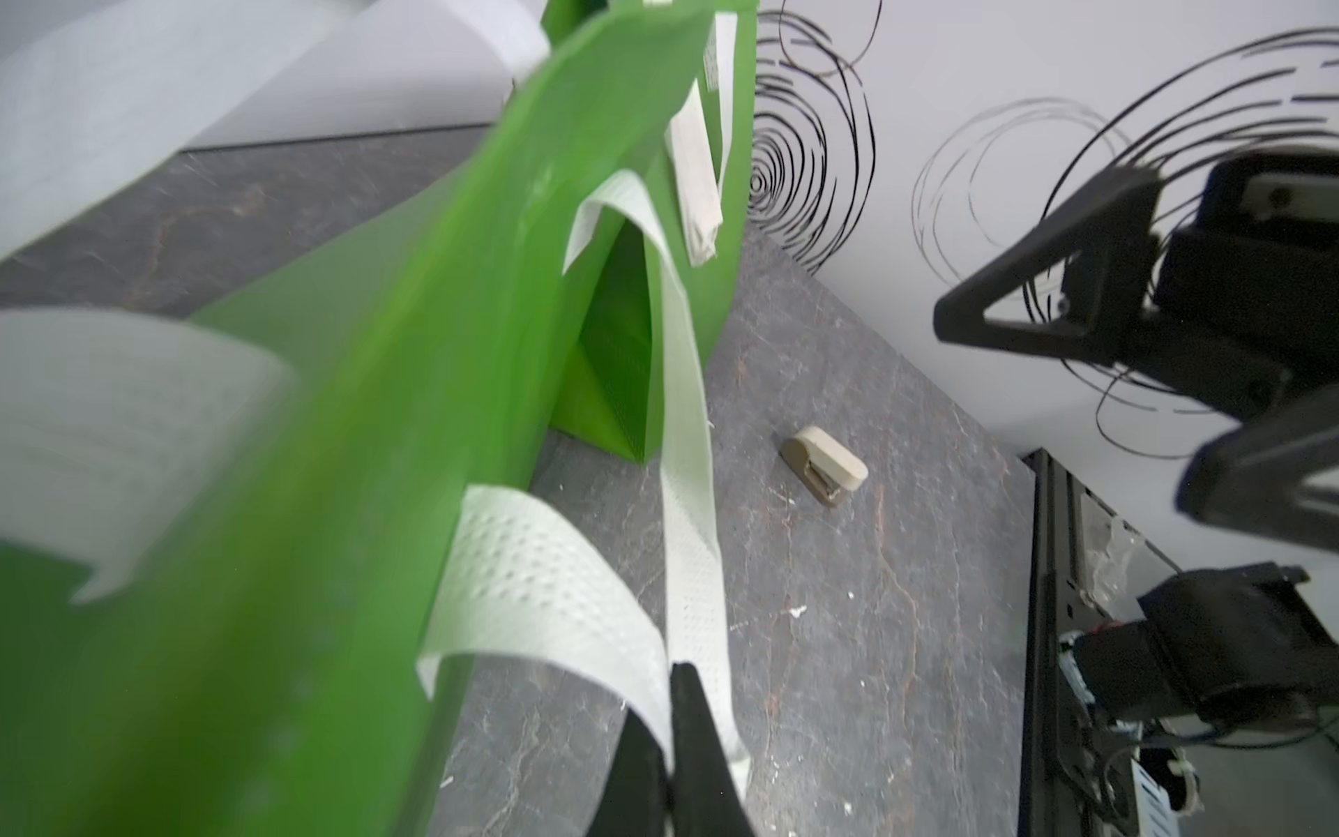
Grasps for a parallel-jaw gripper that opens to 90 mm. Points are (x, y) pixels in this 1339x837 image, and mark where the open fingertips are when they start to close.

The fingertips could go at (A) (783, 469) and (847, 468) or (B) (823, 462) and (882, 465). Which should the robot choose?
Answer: A

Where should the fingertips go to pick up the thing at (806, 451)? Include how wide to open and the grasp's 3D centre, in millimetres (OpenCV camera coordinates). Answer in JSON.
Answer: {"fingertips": [[778, 430], [846, 513]], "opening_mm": 84, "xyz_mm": [125, 38, 398]}

